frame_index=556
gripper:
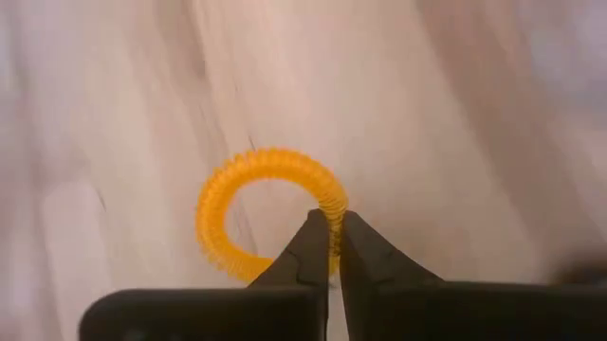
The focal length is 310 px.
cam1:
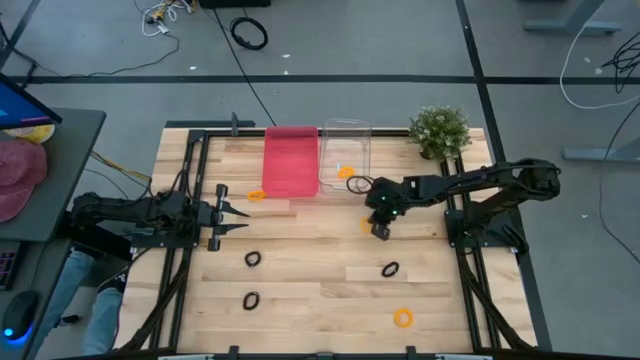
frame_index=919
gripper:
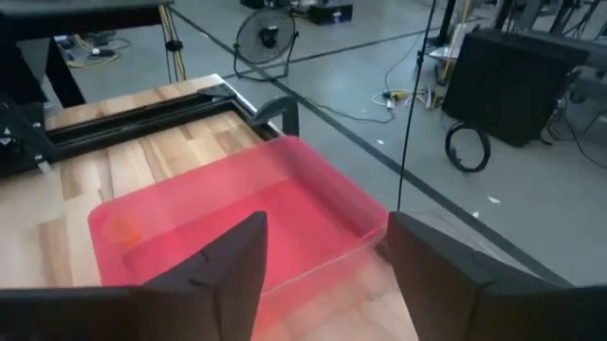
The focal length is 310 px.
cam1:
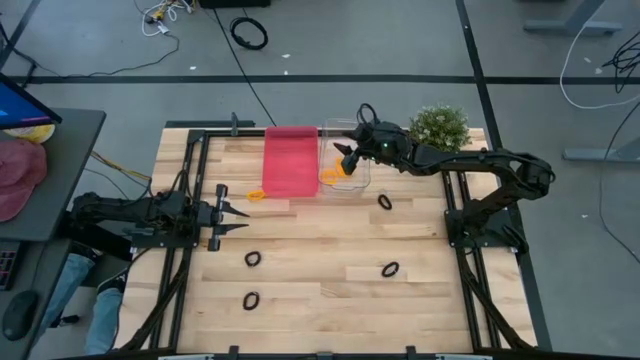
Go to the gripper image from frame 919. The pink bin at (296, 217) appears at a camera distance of 38.8 cm.
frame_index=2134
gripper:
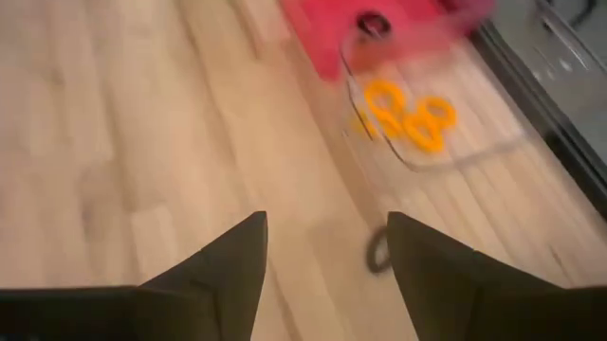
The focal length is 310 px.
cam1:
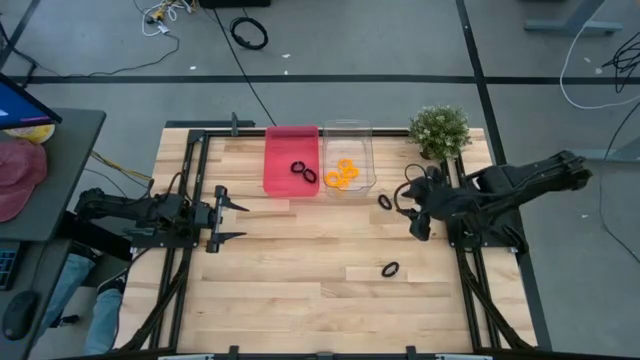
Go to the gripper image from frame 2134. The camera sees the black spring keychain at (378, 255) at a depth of 34.2 cm.
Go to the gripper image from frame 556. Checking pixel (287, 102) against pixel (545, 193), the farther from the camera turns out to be pixel (287, 102).
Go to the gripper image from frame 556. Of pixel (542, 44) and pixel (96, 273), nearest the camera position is pixel (542, 44).
